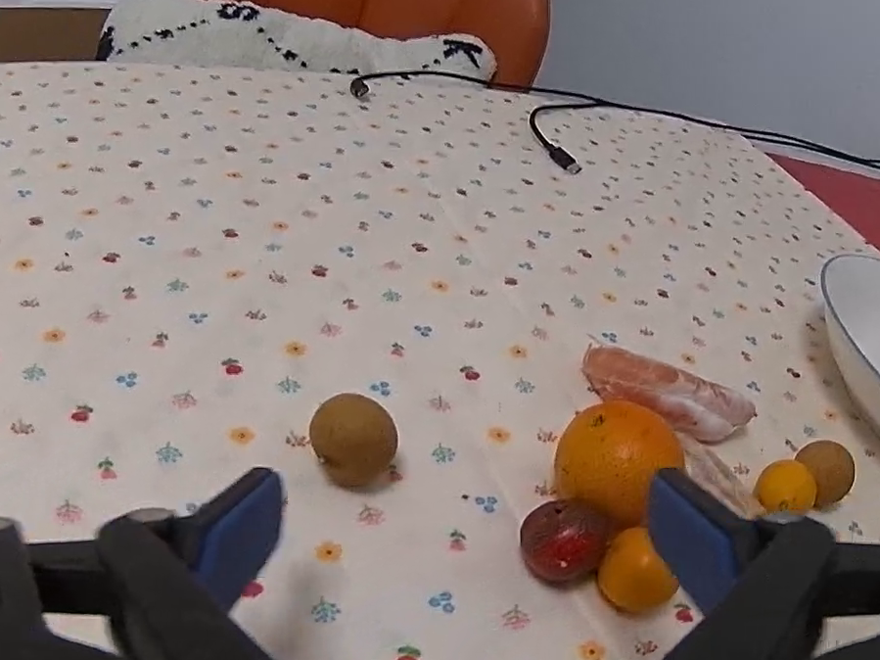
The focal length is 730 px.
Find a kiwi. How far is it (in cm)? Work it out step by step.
Position in the image: (353, 433)
Opposite edges: (332, 396), (376, 477)
Apparent size = √((376 - 332)² + (477 - 396)²) = 92 px
True size ≈ 2.7 cm
Distance from the camera = focal length · true size / apparent size = 730 · 2.7 / 92 = 21.4 cm
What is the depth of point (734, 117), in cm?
126.8
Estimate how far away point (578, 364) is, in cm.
30.0
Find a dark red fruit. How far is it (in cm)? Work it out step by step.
Position in the image: (565, 540)
Opposite edges: (520, 542), (607, 542)
Apparent size = 607 - 520 = 87 px
True size ≈ 2.5 cm
Distance from the camera = focal length · true size / apparent size = 730 · 2.5 / 87 = 21.0 cm
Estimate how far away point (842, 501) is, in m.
0.272
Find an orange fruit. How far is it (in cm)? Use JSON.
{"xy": [614, 447], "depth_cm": 21.6}
